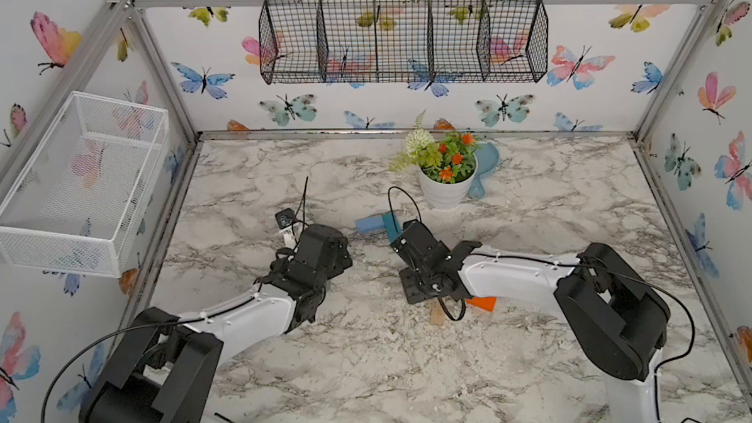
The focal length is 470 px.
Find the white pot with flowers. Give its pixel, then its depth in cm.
(448, 163), 98.9 cm
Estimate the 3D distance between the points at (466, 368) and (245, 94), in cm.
82.1
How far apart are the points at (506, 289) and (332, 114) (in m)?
0.756
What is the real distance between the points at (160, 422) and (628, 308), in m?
0.495
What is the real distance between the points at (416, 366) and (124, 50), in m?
0.871
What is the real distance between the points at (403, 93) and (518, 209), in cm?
40.2
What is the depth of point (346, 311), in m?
0.936
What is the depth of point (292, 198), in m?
1.112
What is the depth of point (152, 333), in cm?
46.7
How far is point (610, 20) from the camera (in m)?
1.027
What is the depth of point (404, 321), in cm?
92.3
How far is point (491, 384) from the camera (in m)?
0.847
